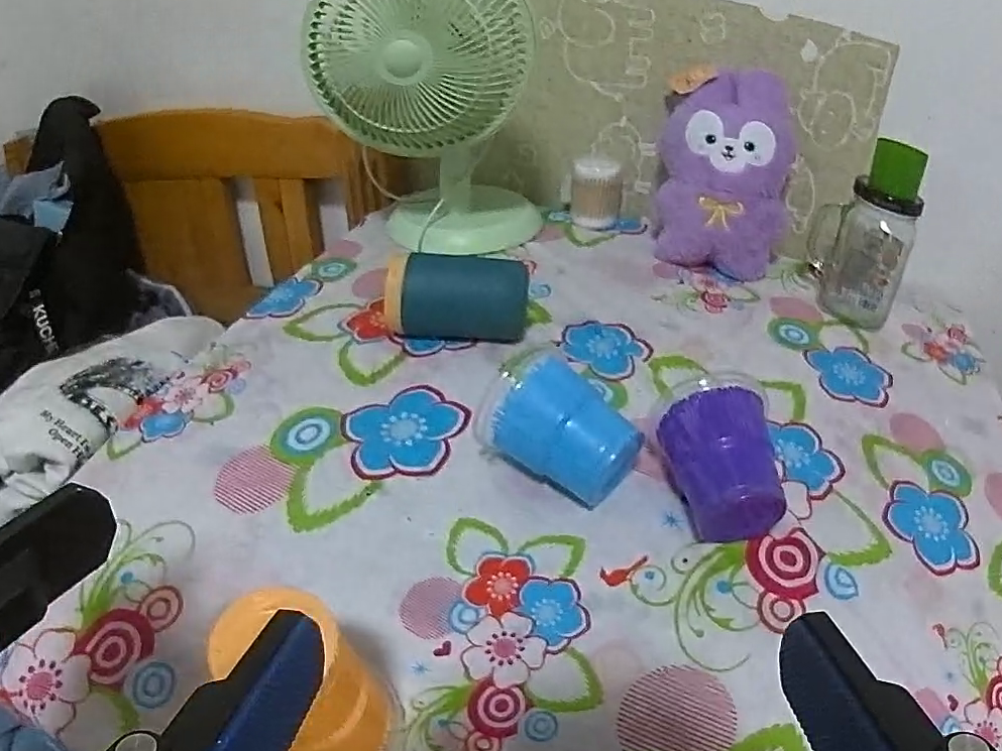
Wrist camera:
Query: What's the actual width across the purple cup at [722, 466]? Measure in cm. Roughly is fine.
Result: I'd estimate 6 centimeters.
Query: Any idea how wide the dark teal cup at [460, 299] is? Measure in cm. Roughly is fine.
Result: Close to 7 centimeters.
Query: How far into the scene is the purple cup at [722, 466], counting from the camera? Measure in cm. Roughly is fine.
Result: That's 33 centimeters.
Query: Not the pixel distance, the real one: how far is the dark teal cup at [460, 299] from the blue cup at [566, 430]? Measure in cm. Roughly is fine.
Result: approx 18 centimeters
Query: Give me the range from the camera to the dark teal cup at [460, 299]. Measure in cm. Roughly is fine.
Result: Estimated at 47 centimeters.
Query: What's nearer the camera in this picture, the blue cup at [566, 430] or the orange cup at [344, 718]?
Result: The closer one is the orange cup.
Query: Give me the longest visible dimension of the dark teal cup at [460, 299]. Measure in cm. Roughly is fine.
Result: It's 11 centimeters long.
